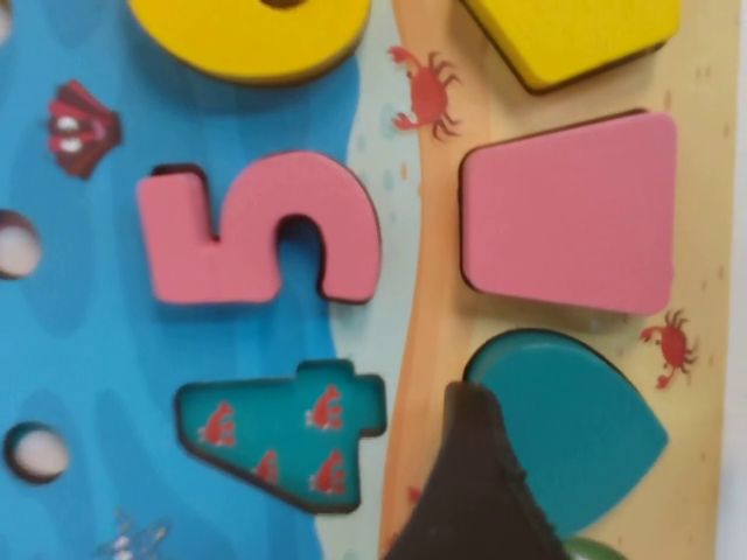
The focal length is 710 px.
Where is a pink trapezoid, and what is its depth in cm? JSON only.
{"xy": [572, 215], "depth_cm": 11.3}
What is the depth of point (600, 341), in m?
0.125
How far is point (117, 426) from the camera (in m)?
0.128
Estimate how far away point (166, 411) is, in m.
0.127
